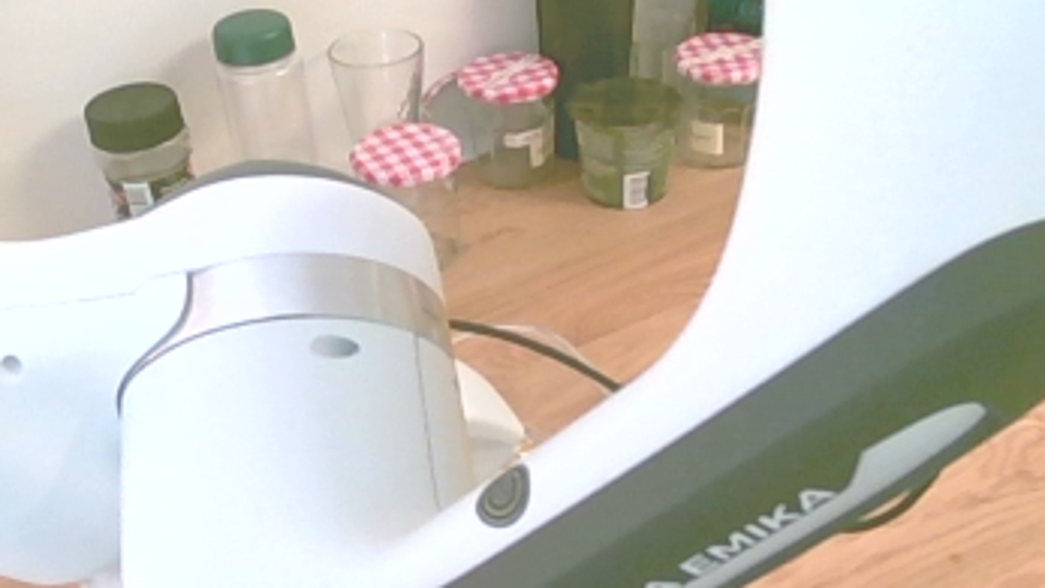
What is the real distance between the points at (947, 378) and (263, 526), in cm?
15.6
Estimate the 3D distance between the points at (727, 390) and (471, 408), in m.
0.247
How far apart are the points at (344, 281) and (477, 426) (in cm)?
16.2
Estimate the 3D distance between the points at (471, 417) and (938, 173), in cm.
27.8
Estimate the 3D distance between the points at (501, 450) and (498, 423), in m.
0.023
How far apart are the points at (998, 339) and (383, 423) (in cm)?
15.1
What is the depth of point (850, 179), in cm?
20.6
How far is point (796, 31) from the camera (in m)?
0.216
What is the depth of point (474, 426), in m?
0.463
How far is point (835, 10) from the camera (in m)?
0.210
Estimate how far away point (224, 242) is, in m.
0.317
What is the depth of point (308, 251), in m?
0.316
